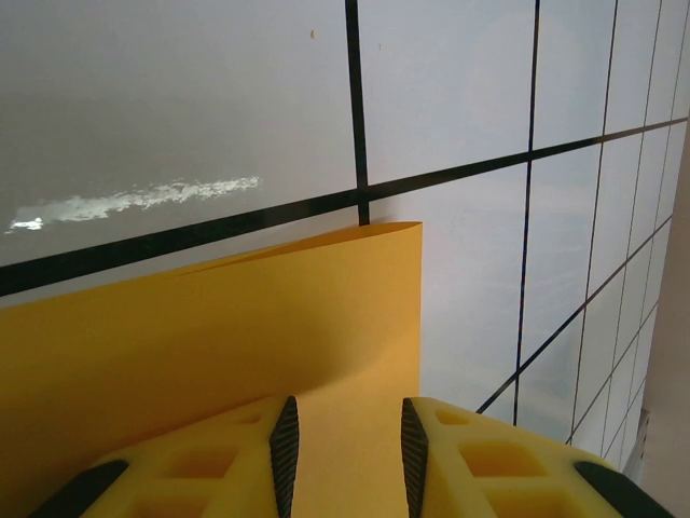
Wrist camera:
| the spot at 390,350 depth | 112 mm. |
| the spot at 452,244 or the spot at 178,133 in front | The spot at 178,133. |
| depth to the spot at 513,283 | 179 mm. |
| 3D distance between the spot at 300,190 and the spot at 390,350 | 49 mm. |
| measured distance the spot at 174,175 to the spot at 513,283 | 149 mm. |
| sensor-to-spot at 283,425 distance | 77 mm. |
| direct distance the spot at 178,133–the spot at 452,244 | 94 mm. |
